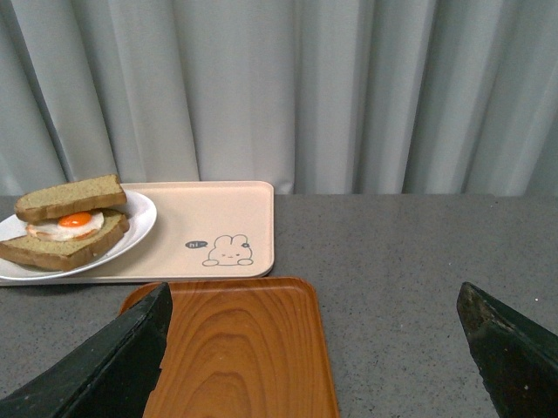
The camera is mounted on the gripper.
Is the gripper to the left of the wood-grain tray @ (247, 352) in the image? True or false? False
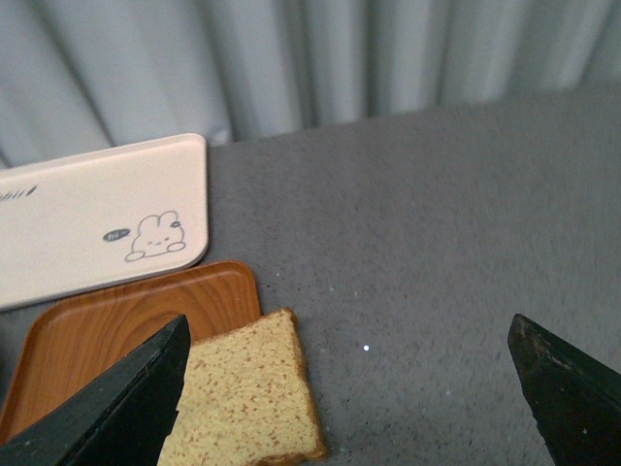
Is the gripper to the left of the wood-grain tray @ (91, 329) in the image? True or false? False
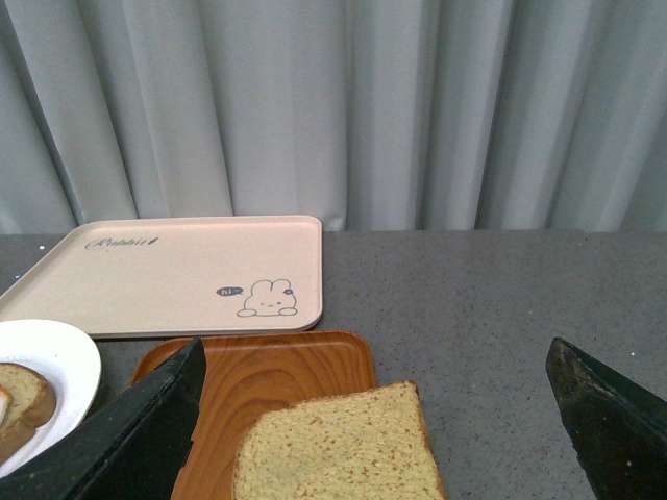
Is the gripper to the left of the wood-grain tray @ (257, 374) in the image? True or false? False
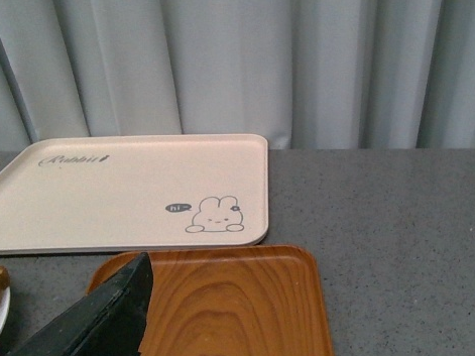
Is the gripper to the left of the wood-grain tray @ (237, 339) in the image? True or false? False
